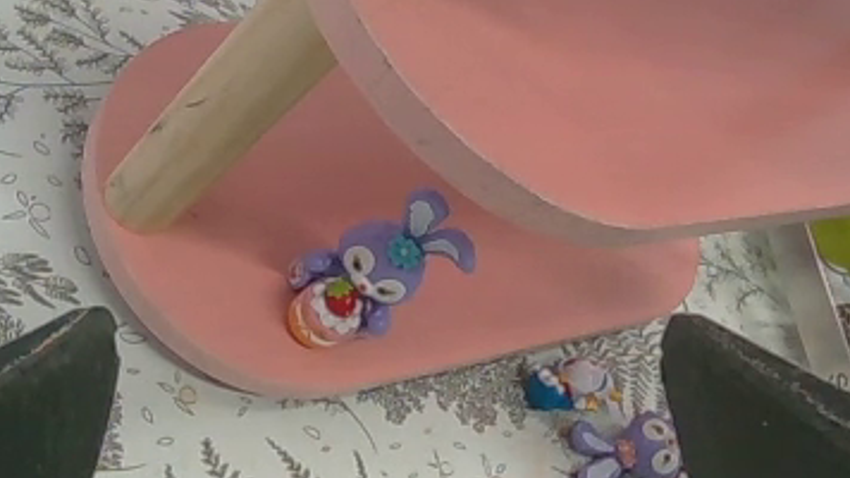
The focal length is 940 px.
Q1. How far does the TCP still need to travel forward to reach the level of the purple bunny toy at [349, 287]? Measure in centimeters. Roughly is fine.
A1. Around 13 cm forward.

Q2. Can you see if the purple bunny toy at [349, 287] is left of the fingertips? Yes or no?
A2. Yes.

